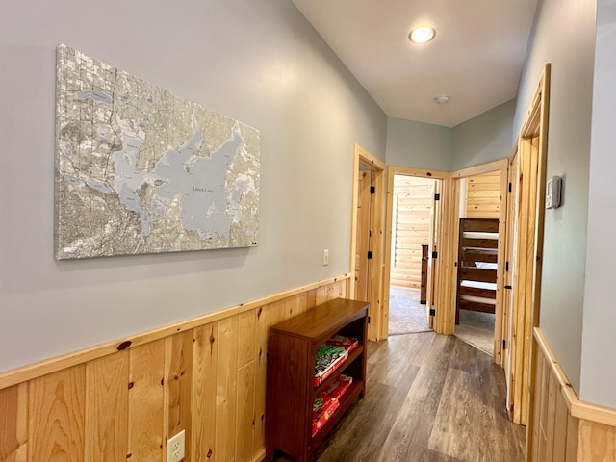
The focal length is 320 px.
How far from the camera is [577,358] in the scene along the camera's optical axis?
2.95ft

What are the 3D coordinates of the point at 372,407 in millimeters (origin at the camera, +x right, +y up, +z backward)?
(479, -1321, -2365)

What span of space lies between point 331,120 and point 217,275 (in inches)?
60.3

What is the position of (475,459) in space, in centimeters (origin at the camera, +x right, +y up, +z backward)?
(99, -135, -186)

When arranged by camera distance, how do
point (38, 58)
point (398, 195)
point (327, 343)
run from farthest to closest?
point (398, 195) > point (327, 343) > point (38, 58)

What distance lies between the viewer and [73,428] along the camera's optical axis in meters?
0.96

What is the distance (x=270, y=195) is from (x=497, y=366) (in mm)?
2907

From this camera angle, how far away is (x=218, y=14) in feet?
4.55

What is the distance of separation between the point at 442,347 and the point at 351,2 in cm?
339

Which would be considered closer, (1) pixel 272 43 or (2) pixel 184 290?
(2) pixel 184 290

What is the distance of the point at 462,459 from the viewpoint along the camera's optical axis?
1.86 metres

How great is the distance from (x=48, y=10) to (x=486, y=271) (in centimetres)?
493

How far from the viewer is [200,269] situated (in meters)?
1.36

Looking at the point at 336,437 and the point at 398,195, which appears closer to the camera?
the point at 336,437

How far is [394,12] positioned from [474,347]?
3.41 m

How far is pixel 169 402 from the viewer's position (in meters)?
1.25

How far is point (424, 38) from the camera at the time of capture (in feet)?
7.07

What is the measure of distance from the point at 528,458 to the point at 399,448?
682 mm

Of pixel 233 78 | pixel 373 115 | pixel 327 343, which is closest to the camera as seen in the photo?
pixel 233 78

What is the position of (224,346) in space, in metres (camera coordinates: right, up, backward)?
(-0.39, -0.55, -1.50)

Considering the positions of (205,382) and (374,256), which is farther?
(374,256)

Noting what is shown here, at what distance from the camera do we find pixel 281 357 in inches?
69.0

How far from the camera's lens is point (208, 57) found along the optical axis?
4.42 ft
